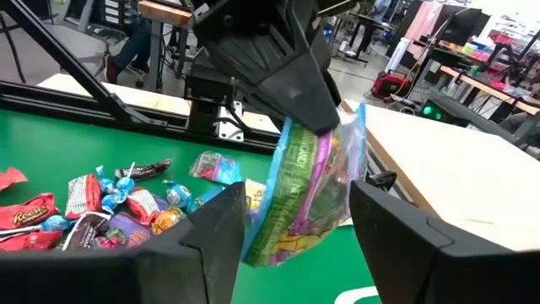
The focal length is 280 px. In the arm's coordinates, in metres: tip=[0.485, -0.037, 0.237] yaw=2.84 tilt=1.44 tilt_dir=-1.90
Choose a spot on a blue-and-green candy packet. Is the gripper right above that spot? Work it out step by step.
Blue-and-green candy packet: pixel (305, 187)
Where the gripper would land: (295, 197)
Error right in the picture ≈ 0.003 m
Error up in the picture ≈ 0.001 m
Picture right, in the arm's axes = (cos(yaw), sin(yaw)) = (cos(2.84), sin(2.84)) = (-0.955, 0.297)
Picture up, in the arm's axes = (-sin(yaw), cos(yaw)) = (-0.297, -0.955)
Move = error right × picture right + error up × picture up = 0.003 × (-0.955, 0.297) + 0.001 × (-0.297, -0.955) = (-0.003, 0.000) m
Target = tip + move = (0.485, -0.037) + (-0.003, 0.000) = (0.482, -0.037) m
Distance to move = √((-0.003)² + 0.000²) = 0.003 m
Lined up (within 0.02 m)? 0.003 < 0.02, so yes
